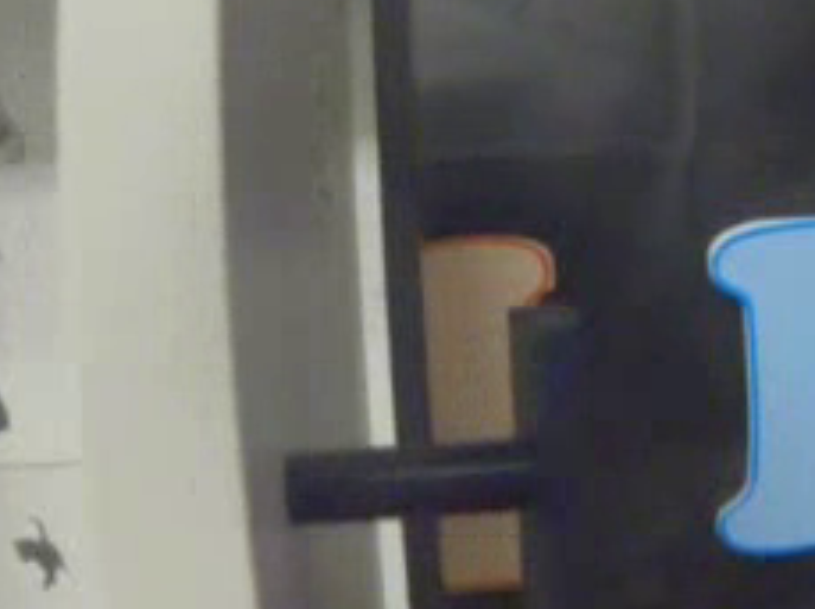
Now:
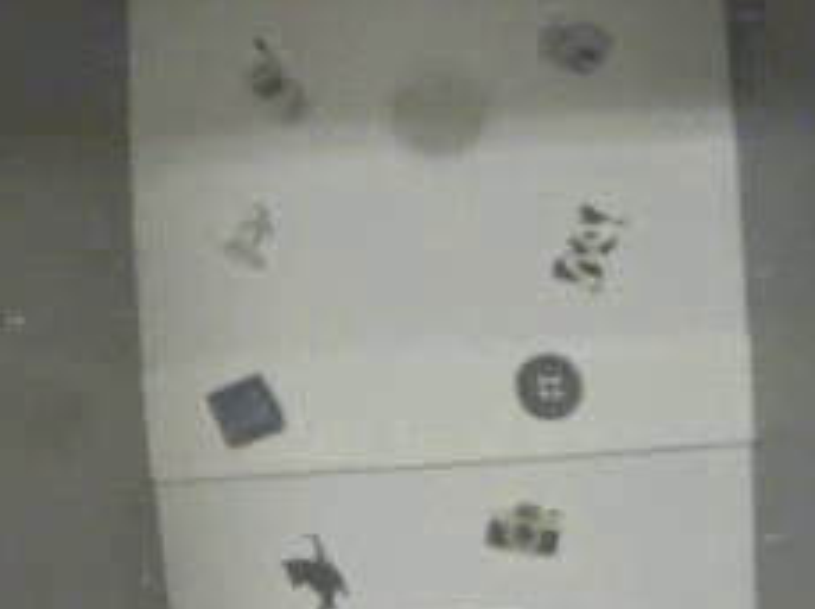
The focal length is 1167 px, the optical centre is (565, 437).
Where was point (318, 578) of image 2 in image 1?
[42, 555]
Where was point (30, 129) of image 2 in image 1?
out of view
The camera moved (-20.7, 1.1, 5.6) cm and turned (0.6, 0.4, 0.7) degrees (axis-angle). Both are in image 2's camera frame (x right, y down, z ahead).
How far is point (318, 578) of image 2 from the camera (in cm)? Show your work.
Same point in image 1: (42, 555)
Lens distortion: too large to triangulate
Depth ≈ 63.8 cm
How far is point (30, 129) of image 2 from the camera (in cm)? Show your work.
Same point in image 1: out of view, so can't triangulate
Depth ≈ 44.2 cm
